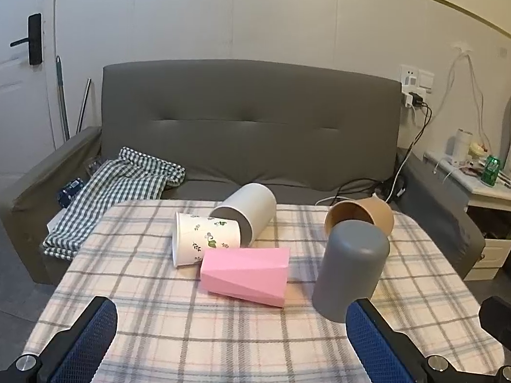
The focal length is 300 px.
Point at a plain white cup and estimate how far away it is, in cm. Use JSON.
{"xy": [248, 206], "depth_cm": 40.7}
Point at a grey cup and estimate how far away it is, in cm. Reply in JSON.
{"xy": [350, 269], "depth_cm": 27.9}
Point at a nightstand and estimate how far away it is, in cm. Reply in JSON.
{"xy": [484, 196], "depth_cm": 80.1}
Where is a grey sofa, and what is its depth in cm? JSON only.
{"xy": [241, 127], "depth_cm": 102.9}
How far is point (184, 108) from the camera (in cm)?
102.3
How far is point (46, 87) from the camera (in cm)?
111.4
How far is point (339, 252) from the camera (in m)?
0.283
